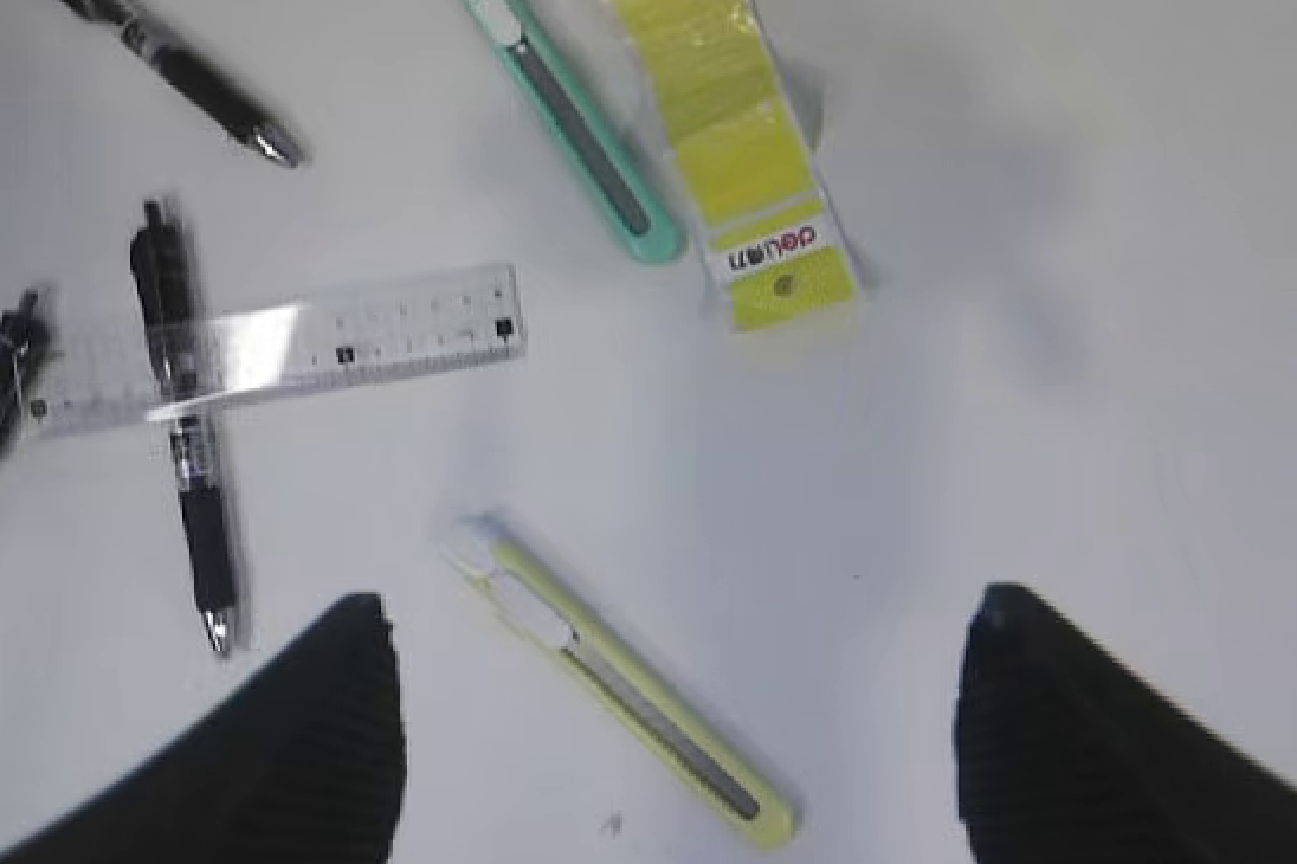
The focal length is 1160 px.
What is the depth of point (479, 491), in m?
0.35
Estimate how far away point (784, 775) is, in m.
0.33
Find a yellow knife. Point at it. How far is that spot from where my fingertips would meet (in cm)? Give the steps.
Where the fingertips would meet: pixel (669, 623), depth: about 12.1 cm
Yellow knife: pixel (618, 682), depth: about 33.2 cm
Forward = object depth - fingertip depth = 33.2 - 12.1 = 21.1 cm
Right of the fingertips: about -1.7 cm
Down from the fingertips: about 6.1 cm
Straight-line distance = sqrt(forward^2 + right^2 + down^2) = sqrt(21.1^2 + (-1.7)^2 + 6.1^2) = 22.0 cm
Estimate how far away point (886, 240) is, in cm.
32.7
